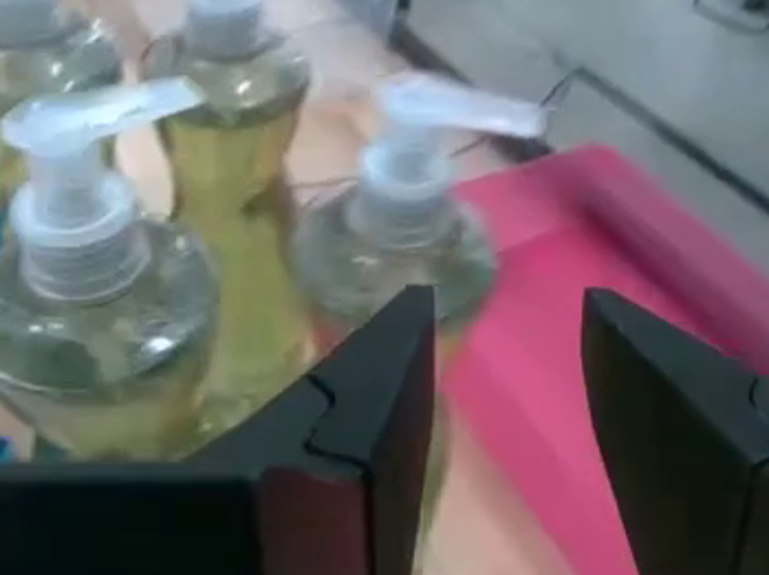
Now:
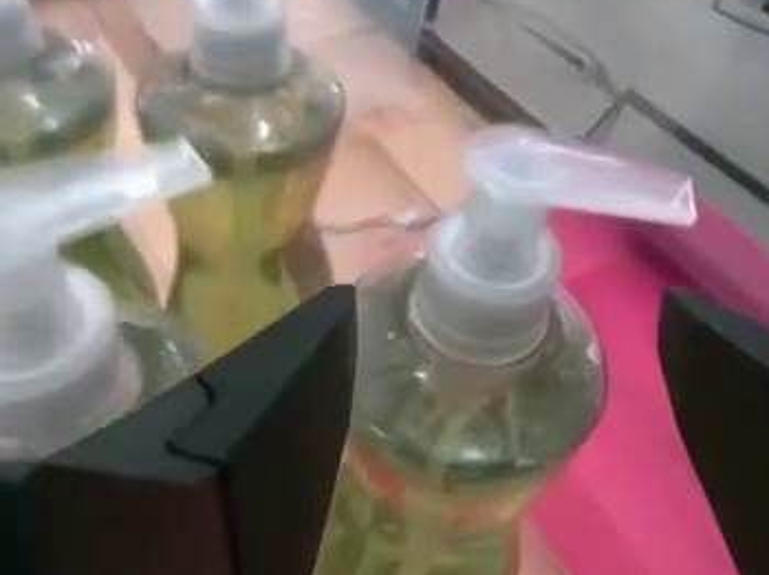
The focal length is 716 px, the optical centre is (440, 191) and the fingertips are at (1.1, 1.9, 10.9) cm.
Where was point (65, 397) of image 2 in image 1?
[103, 249]
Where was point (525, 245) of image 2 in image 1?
[428, 156]
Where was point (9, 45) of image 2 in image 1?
[42, 22]
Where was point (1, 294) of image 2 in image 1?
[60, 172]
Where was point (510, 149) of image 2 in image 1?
[418, 87]
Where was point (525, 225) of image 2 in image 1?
[428, 142]
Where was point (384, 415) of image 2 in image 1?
[332, 286]
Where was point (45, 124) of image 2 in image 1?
[67, 85]
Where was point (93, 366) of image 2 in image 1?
[120, 230]
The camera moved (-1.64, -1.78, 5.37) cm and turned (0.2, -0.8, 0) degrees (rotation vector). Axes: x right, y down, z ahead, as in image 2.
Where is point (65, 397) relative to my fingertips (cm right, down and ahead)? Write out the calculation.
In image 1: (103, 249)
Lens distortion: small
With the camera's turn undone = (103, 249) rotated by (-0.2, 0.8, 0) degrees = (115, 251)
Shift in y = 251 − 397 = -146 px
Pixels from centre = 251 − 191 = 60 px
Depth = (focal length × move down − pixels from centre × move ahead) / shift = (716 × (-1.78) − 60 × 5.37) / (-146) = (-1274.48 − 322.2) / (-146) = -1596.68 / (-146) = 10.9 cm
Right of the camera = (x − centre x) × depth / focal length = (65 − 440) × 10.9 / 716 = -5.7 cm
Down from the camera = (y − centre y) × depth / focal length = (397 − 191) × 10.9 / 716 = 3.1 cm
Offset = (right, down, depth) − fingertips = (-5.7, 3.1, 10.9) − (1.1, 1.9, 10.9) = (-6.8, 1.2, 0.0) cm
Would the fingertips close on that exact spot? no
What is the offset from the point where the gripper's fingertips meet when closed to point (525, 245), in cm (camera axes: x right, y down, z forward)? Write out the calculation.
In image 1: (428, 156)
Lens distortion: small
With the camera's turn undone = (428, 156) rotated by (-0.2, 0.8, 0) degrees = (438, 159)
Shift in x = 438 − 525 = -87 px
Pixels from centre = 438 − 440 = -2 px
Depth = (focal length × move right − pixels from centre × move ahead) / shift = (716 × (-1.64) − (-2) × 5.37) / (-87) = (-1174.24 − (-10.74)) / (-87) = -1163.5 / (-87) = 13.4 cm
Right of the camera = (x − centre x) × depth / focal length = (525 − 440) × 13.4 / 716 = 1.6 cm
Down from the camera = (y − centre y) × depth / focal length = (245 − 191) × 13.4 / 716 = 1.0 cm
Offset = (right, down, depth) − fingertips = (1.6, 1.0, 13.4) − (1.1, 1.9, 10.9) = (0.5, -0.9, 2.5) cm
Would the fingertips close on that exact spot? no
